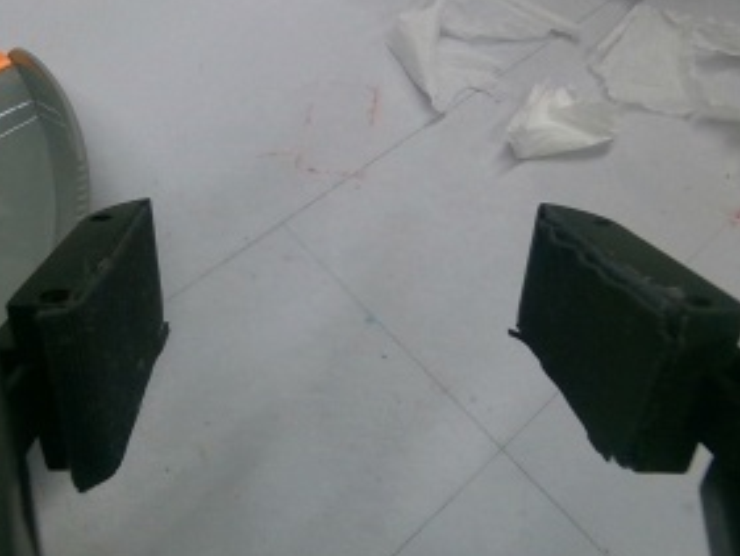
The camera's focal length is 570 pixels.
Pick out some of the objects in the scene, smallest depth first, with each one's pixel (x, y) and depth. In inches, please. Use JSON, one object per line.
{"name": "crumpled white tissue", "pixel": [551, 122], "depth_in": 7.6}
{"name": "crumpled white tissue", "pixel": [643, 61], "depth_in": 8.5}

